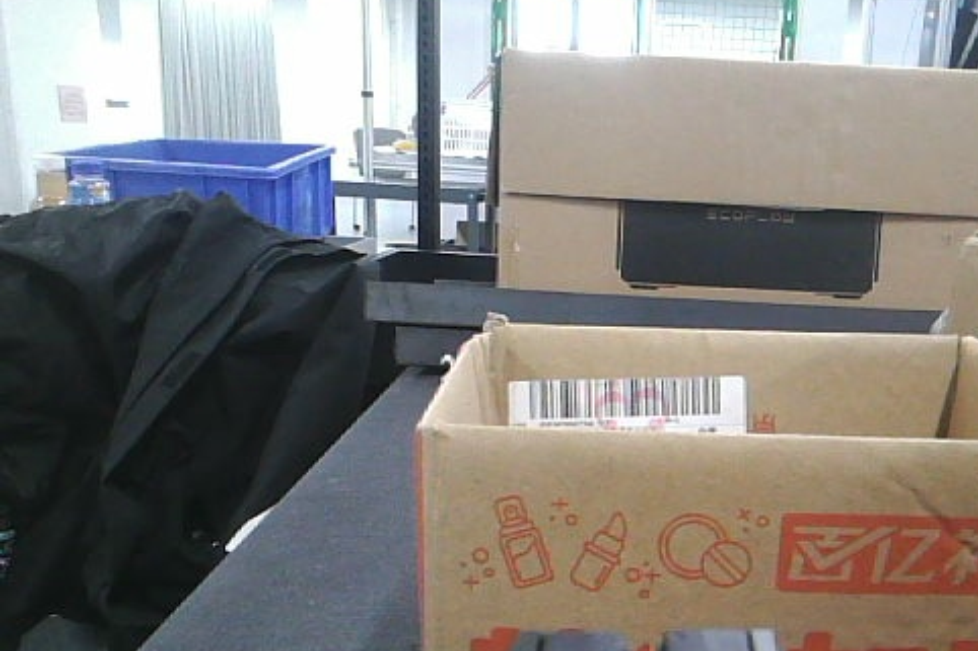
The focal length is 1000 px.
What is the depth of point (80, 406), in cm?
105.1
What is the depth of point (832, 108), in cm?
90.5
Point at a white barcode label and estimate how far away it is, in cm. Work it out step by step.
Pixel: (696, 404)
Opposite edges: (510, 404), (745, 404)
Size in pixels = 745 - 510 = 235 px
Physical size ≈ 9.5 cm
Depth = focal length × physical size / size in pixels = 1000 × 9.5 / 235 = 40.4 cm
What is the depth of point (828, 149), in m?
0.910
